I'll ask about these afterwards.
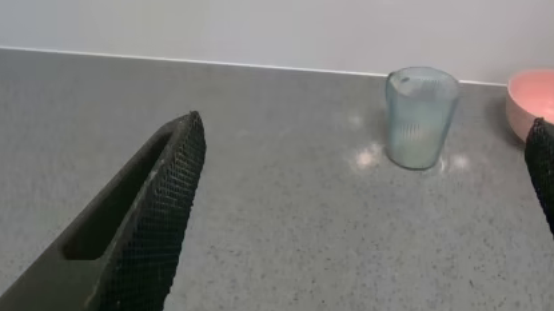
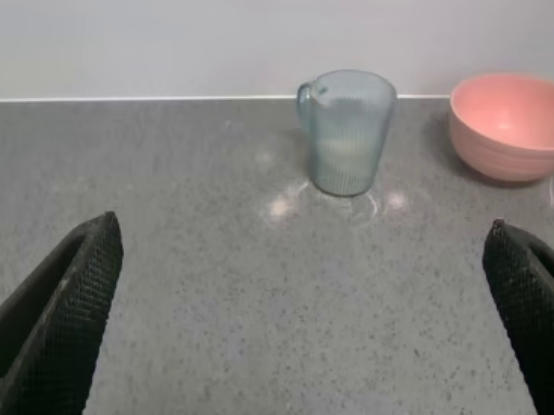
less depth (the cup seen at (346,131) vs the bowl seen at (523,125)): The cup.
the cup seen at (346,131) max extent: 13 cm.
